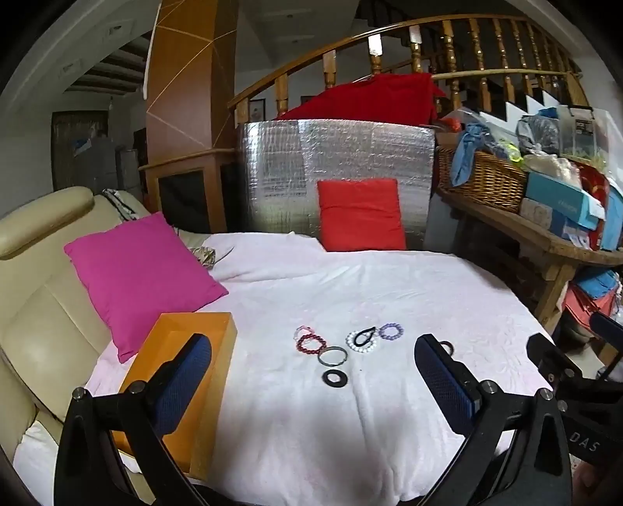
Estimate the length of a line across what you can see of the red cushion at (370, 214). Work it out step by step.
Real size ≈ 38.7 cm
Edges: (319, 216), (400, 214)
Size in the image = sqrt((400 - 319)^2 + (216 - 214)^2) = 81 px
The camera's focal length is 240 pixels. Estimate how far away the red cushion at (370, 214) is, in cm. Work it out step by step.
Distance = focal length * real size / size in the image = 240 * 38.7 / 81 = 114.7 cm
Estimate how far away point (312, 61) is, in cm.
90.6
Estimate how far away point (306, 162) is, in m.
1.08
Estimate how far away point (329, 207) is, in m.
1.10
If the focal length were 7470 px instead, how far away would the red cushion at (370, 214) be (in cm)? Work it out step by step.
Distance = focal length * real size / size in the image = 7470 * 38.7 / 81 = 3569.0 cm
